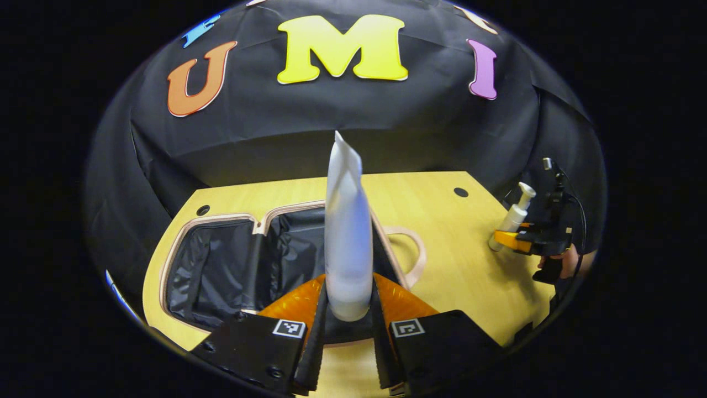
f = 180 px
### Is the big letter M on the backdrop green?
No, the letter M is yellow.

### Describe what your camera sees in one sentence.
A gripper with orange fingers holds a whitish tube above a wooden table with an open, black-lined case on it, while another gripper holds a white bottle at the right and colourful letters hang on a black backdrop behind.

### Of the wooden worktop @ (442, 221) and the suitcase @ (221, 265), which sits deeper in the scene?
wooden worktop

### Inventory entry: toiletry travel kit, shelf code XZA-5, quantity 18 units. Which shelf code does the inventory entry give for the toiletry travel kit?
Shelf code XZA-5

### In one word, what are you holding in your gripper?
Tube

